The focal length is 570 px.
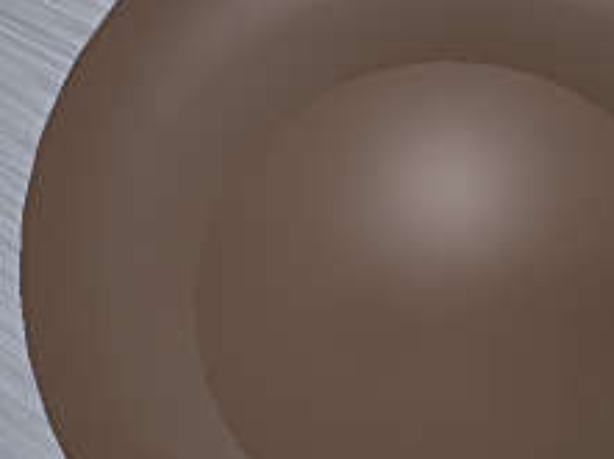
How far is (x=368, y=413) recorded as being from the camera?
0.160 meters

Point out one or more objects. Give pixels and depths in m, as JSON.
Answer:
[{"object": "plate", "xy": [457, 243], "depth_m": 0.148}]

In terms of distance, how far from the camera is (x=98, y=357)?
0.170 meters

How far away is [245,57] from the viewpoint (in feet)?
0.492

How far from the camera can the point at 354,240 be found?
15.5 cm

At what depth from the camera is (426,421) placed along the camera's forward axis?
156mm

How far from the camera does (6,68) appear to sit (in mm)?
183
